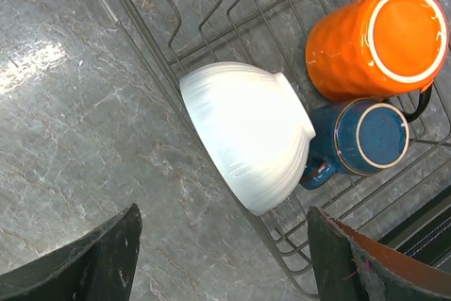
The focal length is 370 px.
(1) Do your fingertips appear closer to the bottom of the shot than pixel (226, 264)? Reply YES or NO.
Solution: NO.
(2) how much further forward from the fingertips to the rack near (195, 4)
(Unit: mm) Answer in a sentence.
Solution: Projected onto the approach axis, the distance from the fingertips to the rack near (195, 4) comes to 251mm.
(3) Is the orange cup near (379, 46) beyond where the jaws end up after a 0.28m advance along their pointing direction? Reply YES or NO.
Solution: NO.
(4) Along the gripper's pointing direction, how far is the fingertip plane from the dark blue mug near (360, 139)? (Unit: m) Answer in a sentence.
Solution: For the fingertips to be even with the dark blue mug near (360, 139), the arm must advance 0.114m.
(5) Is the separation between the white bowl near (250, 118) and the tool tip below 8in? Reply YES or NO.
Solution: YES.
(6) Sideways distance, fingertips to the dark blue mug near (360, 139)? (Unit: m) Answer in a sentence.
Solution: Lining my fingers up with the dark blue mug near (360, 139) takes a sideways move of 0.103m right.
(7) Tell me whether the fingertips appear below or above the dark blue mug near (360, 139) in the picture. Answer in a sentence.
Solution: The fingertips appear below the dark blue mug near (360, 139) in the picture.
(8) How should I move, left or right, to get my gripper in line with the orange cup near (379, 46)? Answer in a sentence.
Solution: Measured against the claw, the orange cup near (379, 46) lies right.
